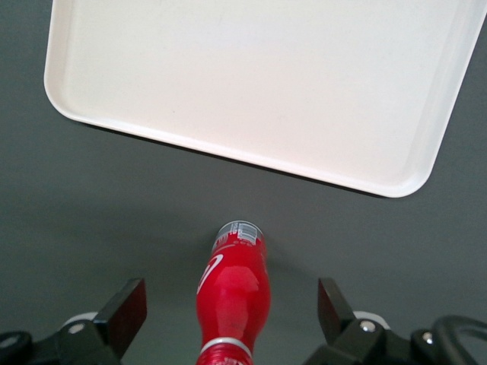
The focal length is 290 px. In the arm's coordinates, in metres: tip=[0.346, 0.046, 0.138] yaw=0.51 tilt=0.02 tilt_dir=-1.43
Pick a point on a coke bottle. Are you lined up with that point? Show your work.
Coke bottle: at (232, 293)
Where the gripper would land: (239, 213)
Error right in the picture: about -0.001 m
Error up in the picture: about -0.021 m
Picture right, in the arm's axes = (cos(yaw), sin(yaw)) = (cos(0.51), sin(0.51)) = (0.873, 0.488)
Picture up, in the arm's axes = (-sin(yaw), cos(yaw)) = (-0.488, 0.873)
Move = error right * picture right + error up * picture up = -0.001 * (0.873, 0.488) + (-0.021) * (-0.488, 0.873) = (0.009, -0.019) m
Target = tip + move = (0.346, 0.046) + (0.009, -0.019) = (0.355, 0.027) m
Distance to move = sqrt(0.009^2 + (-0.019)^2) = 0.021 m
Lined up (within 0.02 m)? 0.021 >= 0.02, so no
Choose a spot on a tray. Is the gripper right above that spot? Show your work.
Tray: at (251, 84)
Where the gripper would land: (239, 213)
Error right in the picture: about 0.014 m
Error up in the picture: about 0.127 m
Picture right, in the arm's axes = (cos(yaw), sin(yaw)) = (cos(0.51), sin(0.51)) = (0.873, 0.488)
Picture up, in the arm's axes = (-sin(yaw), cos(yaw)) = (-0.488, 0.873)
Move = error right * picture right + error up * picture up = 0.014 * (0.873, 0.488) + 0.127 * (-0.488, 0.873) = (-0.050, 0.118) m
Target = tip + move = (0.346, 0.046) + (-0.050, 0.118) = (0.296, 0.164) m
Distance to move = sqrt((-0.050)^2 + 0.118^2) = 0.128 m
Lined up (within 0.02 m)? 0.128 >= 0.02, so no
